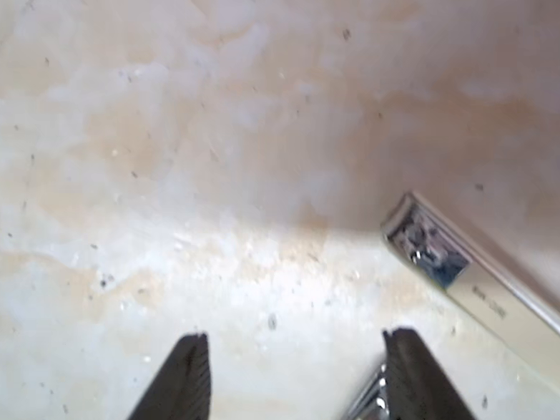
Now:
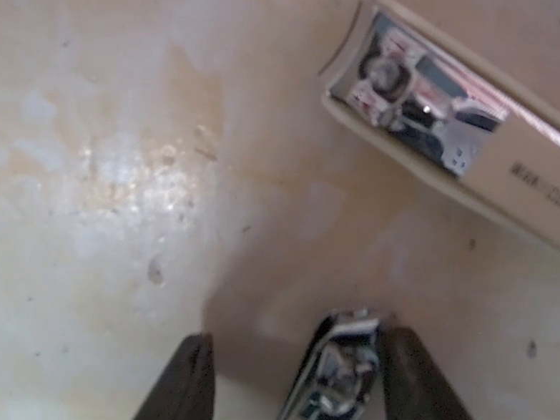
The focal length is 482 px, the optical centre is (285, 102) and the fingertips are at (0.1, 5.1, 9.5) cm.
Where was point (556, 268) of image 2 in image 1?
[499, 351]
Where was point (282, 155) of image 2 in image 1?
[354, 264]
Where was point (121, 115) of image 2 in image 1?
[271, 229]
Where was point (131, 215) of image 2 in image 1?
[265, 285]
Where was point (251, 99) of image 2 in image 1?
[342, 231]
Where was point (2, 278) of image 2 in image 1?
[182, 312]
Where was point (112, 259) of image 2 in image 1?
[249, 309]
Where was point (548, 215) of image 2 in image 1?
[491, 317]
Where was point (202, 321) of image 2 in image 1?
[294, 355]
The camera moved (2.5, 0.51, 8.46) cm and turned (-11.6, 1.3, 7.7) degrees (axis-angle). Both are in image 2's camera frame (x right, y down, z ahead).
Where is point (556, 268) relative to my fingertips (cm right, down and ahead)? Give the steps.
In image 1: (499, 351)
Lens distortion: small
With the camera's turn undone = (499, 351) rotated by (11.6, -1.3, -7.7) degrees = (494, 209)
Shift in x = 494 − 556 = -62 px
Pixels from centre = 494 − 285 = 209 px
Depth = (focal length × move right − pixels from centre × move ahead) ÷ shift = (482 × 2.5 − 209 × 8.46) ÷ (-62) = (1205 − 1768.14) ÷ (-62) = -563.14 ÷ (-62) = 9.1 cm
Right of the camera ≈ 5.1 cm
Down from the camera ≈ 3.0 cm
Offset = (right, down, depth) − fingertips = (5.1, 3.0, 9.1) − (0.1, 5.1, 9.5) = (5.0, -2.1, -0.4) cm
Would closing now pinch that exact spot? no
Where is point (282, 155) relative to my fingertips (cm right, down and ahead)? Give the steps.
In image 1: (354, 264)
Lens distortion: small
With the camera's turn undone = (354, 264) rotated by (11.6, -1.3, -7.7) degrees = (354, 152)
Shift in x = 354 − 282 = 72 px
Pixels from centre = 354 − 285 = 69 px
Depth = (focal length × move right − pixels from centre × move ahead) ÷ shift = (482 × 2.5 − 69 × 8.46) ÷ 72 = (1205 − 583.74) ÷ 72 = 621.26 ÷ 72 = 8.6 cm
Right of the camera = (x − centre x) × depth ÷ focal length = (282 − 285) × 8.6 ÷ 482 = -0.1 cm
Down from the camera = (y − centre y) × depth ÷ focal length = (155 − 102) × 8.6 ÷ 482 = 0.9 cm
Offset = (right, down, depth) − fingertips = (-0.1, 0.9, 8.6) − (0.1, 5.1, 9.5) = (-0.2, -4.2, -0.9) cm
Would closing now pinch that exact spot? no
